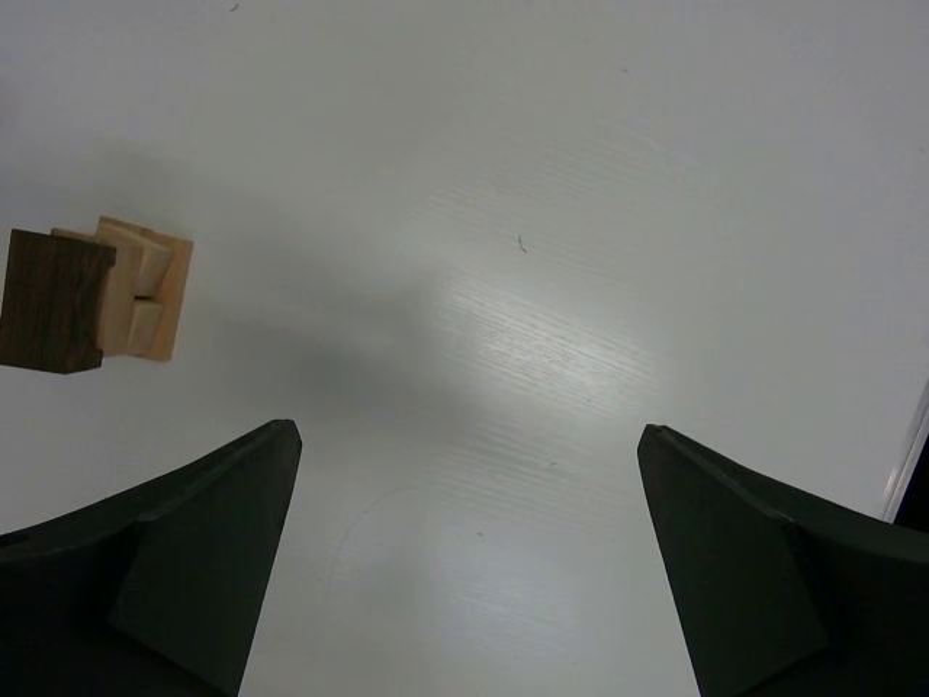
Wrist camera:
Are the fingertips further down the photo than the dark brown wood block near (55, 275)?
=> Yes.
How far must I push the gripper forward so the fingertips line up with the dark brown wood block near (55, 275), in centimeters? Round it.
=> 11 centimeters forward.
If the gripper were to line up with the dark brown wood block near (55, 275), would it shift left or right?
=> Left.
